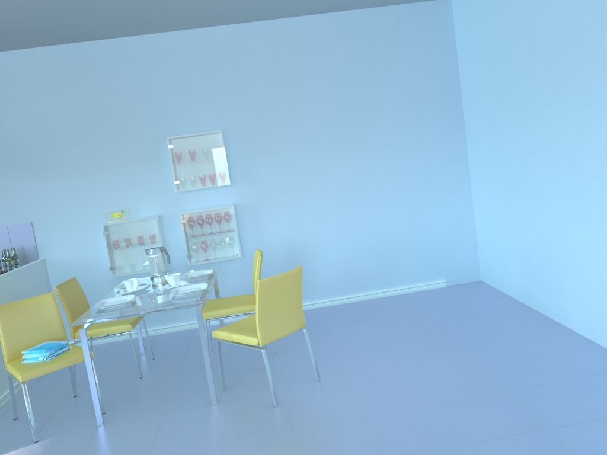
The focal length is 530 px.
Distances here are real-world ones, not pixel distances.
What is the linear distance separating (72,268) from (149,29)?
2.07m

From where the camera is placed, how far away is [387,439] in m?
2.35

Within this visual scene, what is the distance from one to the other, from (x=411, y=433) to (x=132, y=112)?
3336 millimetres

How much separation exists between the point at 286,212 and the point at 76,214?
1.76 meters

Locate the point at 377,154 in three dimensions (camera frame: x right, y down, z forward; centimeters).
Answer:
(65, -64, 460)

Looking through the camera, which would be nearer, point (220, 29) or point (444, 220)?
point (220, 29)

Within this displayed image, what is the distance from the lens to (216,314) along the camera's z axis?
3.53m

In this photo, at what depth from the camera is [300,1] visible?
13.2 ft

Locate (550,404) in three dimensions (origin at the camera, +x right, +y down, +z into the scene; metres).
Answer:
(1.15, 0.82, 2.44)

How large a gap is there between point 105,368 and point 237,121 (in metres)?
2.21

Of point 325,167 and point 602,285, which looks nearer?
point 602,285

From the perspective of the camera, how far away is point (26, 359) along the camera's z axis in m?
3.00

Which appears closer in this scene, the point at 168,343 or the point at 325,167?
the point at 168,343

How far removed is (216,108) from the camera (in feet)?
14.5

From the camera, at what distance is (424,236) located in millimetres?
4717

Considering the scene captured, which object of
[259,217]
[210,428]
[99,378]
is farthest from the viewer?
[259,217]

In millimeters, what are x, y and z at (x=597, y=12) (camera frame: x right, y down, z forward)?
(1476, -1082, 2641)

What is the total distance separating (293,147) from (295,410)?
2.42 m

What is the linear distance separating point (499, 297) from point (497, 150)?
45.9 inches

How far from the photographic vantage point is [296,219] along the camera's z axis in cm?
459

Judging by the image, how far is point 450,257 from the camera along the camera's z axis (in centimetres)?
476

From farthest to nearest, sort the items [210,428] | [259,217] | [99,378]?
[259,217]
[99,378]
[210,428]

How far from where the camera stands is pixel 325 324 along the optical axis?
4145mm
